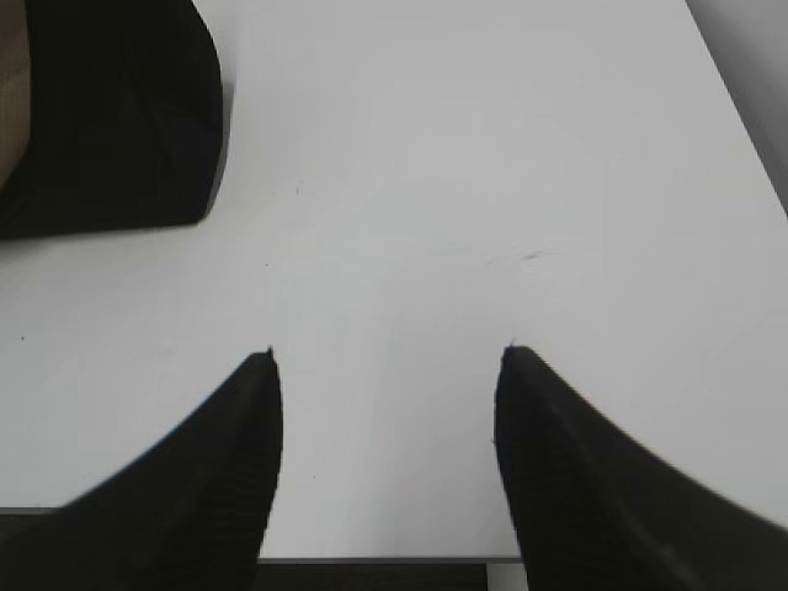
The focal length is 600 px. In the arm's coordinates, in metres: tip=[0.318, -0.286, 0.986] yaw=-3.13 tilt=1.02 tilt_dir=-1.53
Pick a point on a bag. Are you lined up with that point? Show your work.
Bag: at (117, 123)
Where the gripper would land if lowered vertically: (402, 566)
Gap right in the picture: about -0.156 m
Gap up in the picture: about 0.220 m
Picture right, in the arm's axes = (cos(yaw), sin(yaw)) = (cos(-3.13), sin(-3.13)) = (-1.000, -0.012)
Picture up, in the arm's axes = (-sin(yaw), cos(yaw)) = (0.012, -1.000)
Move = gap right * picture right + gap up * picture up = -0.156 * (-1.000, -0.012) + 0.220 * (0.012, -1.000) = (0.159, -0.218) m
Goal = tip + move = (0.318, -0.286) + (0.159, -0.218) = (0.477, -0.504) m
Distance to move = sqrt(0.159^2 + (-0.218)^2) = 0.270 m
Lined up (within 0.02 m)? 0.270 >= 0.02, so no
